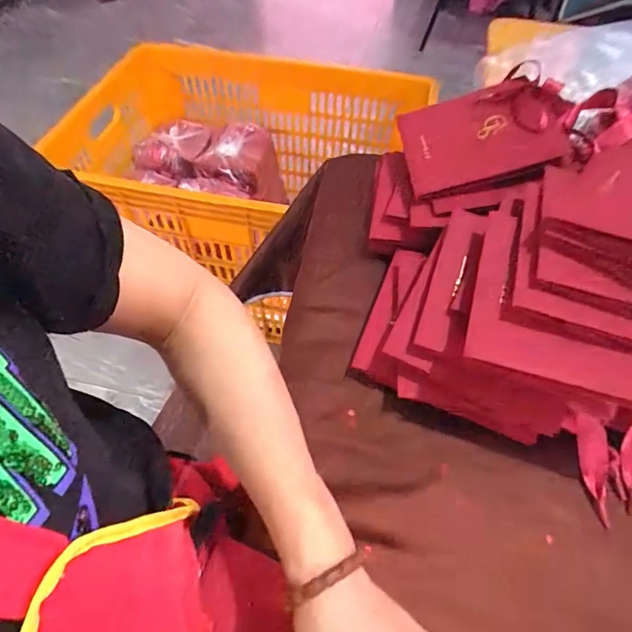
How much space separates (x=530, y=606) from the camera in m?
0.29

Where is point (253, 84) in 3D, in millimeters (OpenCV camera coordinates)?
(-149, -548, 1045)

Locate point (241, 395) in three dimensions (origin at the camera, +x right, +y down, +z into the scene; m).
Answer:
(-0.045, 0.048, 0.266)

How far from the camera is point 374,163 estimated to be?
51.0cm

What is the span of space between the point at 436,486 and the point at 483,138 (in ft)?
1.08

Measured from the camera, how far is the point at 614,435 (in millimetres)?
335

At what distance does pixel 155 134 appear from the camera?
41.75 inches

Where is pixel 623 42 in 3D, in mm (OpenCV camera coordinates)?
(469, -417, 675)

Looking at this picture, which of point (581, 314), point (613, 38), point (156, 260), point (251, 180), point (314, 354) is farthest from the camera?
point (251, 180)

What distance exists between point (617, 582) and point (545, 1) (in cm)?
239.1

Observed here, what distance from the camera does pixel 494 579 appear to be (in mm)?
300

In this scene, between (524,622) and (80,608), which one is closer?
(80,608)

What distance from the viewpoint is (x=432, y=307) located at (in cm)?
35.7

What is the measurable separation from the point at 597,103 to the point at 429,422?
350 millimetres

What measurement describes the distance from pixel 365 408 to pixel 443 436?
65 mm

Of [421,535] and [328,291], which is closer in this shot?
[421,535]

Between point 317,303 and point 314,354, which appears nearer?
point 314,354

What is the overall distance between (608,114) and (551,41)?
0.40m

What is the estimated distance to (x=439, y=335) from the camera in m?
0.34

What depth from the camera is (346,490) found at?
0.32 m

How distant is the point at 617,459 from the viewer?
0.33 meters

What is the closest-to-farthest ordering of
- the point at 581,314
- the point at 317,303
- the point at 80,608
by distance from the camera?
1. the point at 80,608
2. the point at 581,314
3. the point at 317,303

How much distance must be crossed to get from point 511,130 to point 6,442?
461mm
